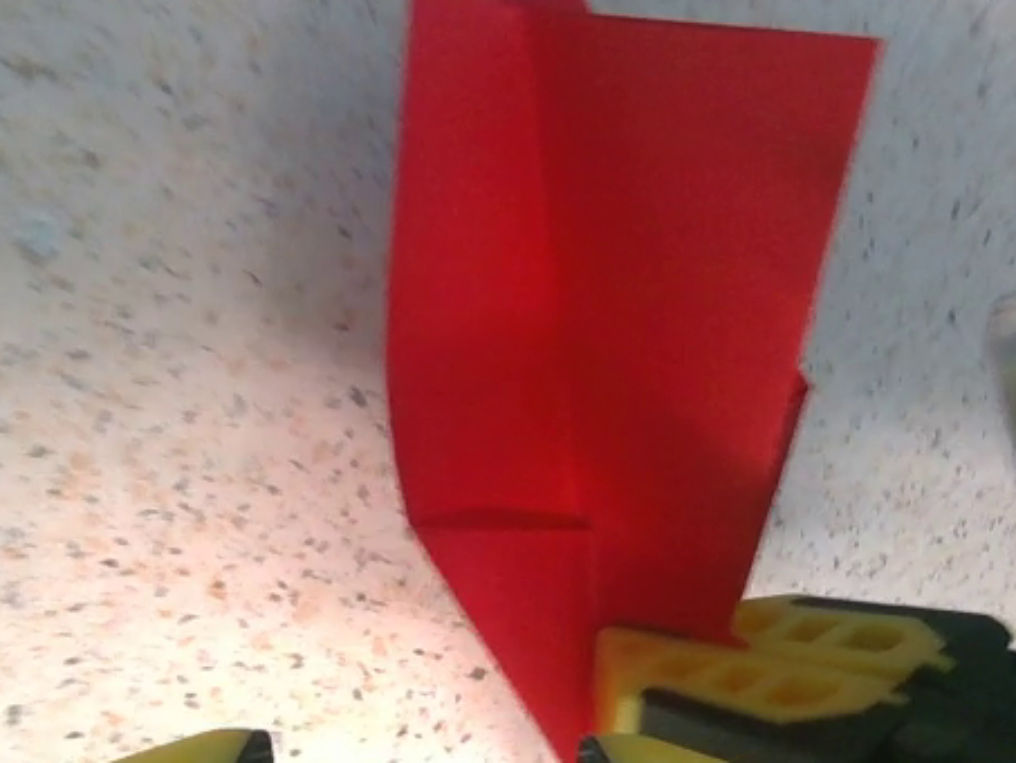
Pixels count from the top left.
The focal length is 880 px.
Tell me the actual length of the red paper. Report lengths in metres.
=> 0.114
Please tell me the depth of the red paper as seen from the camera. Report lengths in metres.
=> 0.150
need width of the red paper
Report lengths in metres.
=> 0.069
